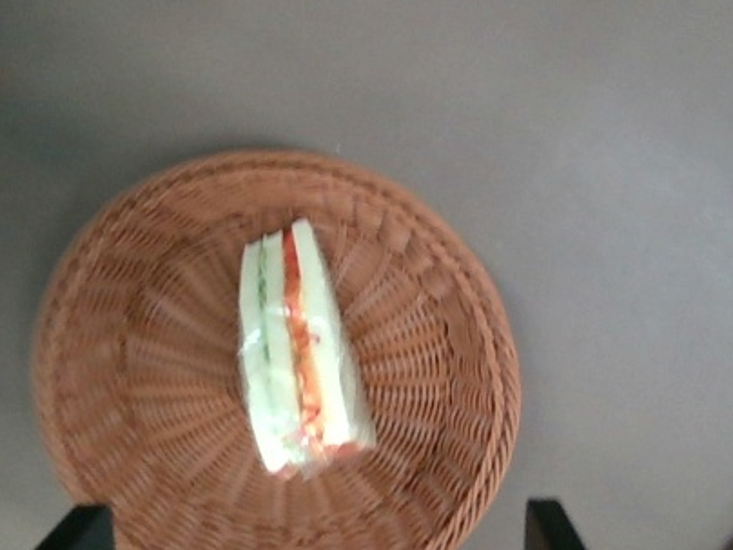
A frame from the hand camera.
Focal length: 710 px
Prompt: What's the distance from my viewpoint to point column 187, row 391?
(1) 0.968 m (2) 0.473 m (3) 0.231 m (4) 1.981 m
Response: (2)

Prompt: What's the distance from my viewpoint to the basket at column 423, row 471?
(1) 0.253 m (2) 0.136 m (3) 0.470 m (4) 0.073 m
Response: (3)

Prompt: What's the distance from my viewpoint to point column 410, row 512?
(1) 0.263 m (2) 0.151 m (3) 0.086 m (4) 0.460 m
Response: (4)

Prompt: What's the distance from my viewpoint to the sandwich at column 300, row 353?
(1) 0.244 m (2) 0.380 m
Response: (2)

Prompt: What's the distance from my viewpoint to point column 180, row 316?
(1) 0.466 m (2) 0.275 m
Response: (1)

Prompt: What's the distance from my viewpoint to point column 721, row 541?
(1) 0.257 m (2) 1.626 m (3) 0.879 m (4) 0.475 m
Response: (4)

